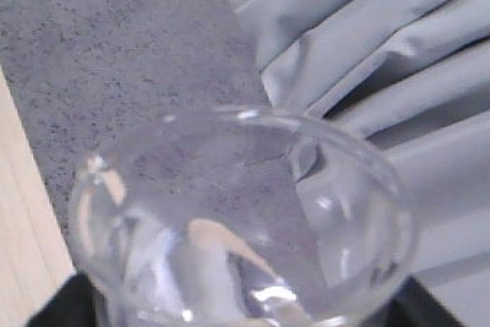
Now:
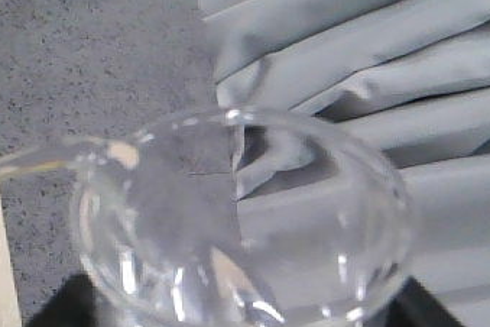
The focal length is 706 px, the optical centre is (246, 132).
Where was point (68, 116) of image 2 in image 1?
[114, 129]
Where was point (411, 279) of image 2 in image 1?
on the gripper
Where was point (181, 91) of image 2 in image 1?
[225, 86]
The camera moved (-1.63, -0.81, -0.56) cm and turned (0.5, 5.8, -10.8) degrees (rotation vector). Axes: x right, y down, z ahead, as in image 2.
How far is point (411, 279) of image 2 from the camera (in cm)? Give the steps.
Match in image 1: it moves with the camera, so can't triangulate
Depth ~ 11.5 cm
